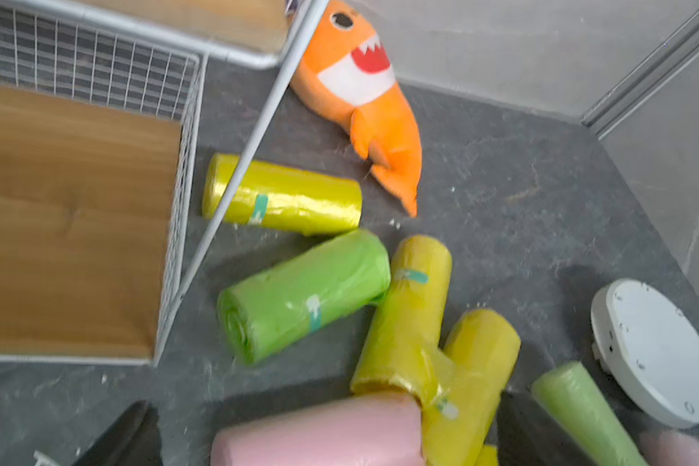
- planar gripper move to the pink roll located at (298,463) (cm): 1.9 to the left, then 17.9 down
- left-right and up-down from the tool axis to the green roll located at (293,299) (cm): 2.6 to the left, then 13.6 down
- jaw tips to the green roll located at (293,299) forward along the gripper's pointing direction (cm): 18.7
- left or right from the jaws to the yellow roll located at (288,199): left
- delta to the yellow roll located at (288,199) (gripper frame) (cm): 3.5 to the left, then 11.0 down, then 26.7 forward
